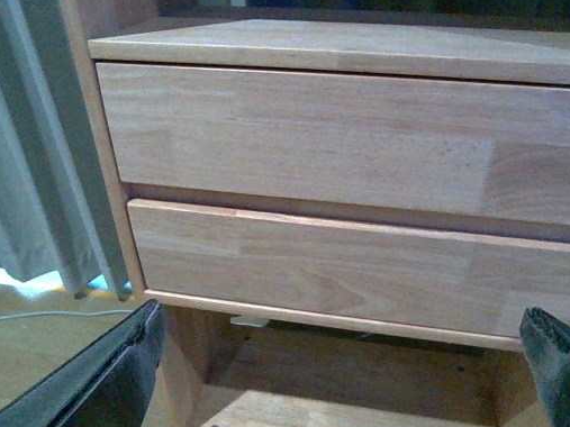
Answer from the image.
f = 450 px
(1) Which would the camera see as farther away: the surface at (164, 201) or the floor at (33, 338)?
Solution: The floor at (33, 338)
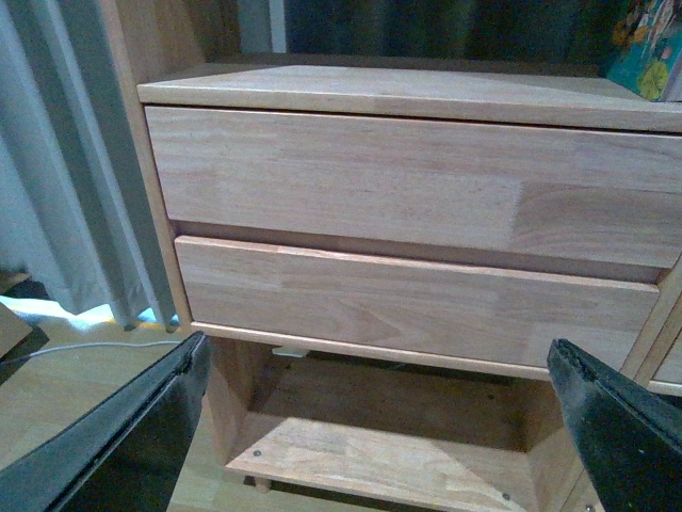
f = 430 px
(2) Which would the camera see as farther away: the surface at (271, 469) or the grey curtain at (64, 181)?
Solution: The grey curtain at (64, 181)
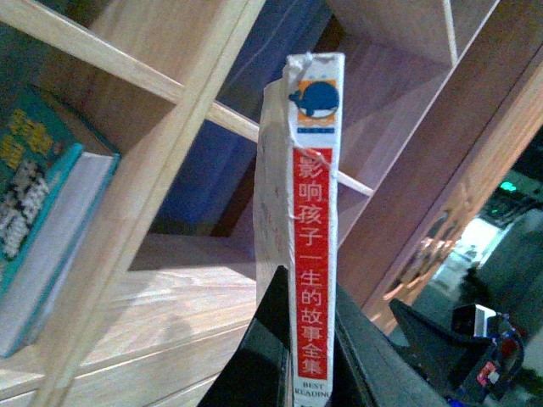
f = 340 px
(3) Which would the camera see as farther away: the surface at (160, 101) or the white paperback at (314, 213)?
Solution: The surface at (160, 101)
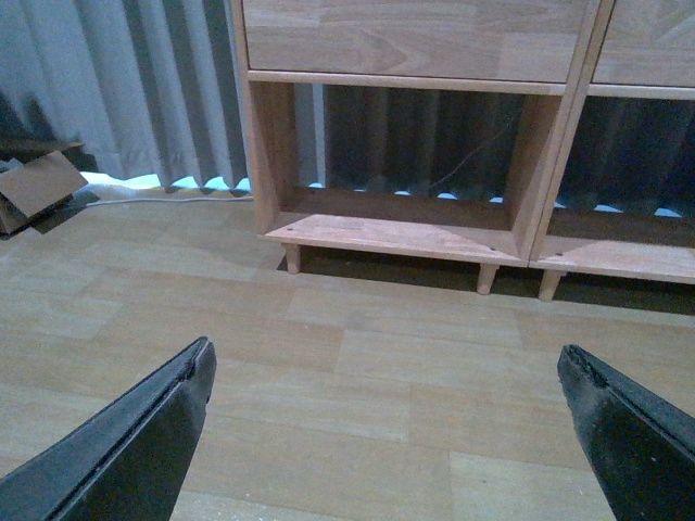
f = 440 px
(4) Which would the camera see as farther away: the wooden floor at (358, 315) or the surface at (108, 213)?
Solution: The surface at (108, 213)
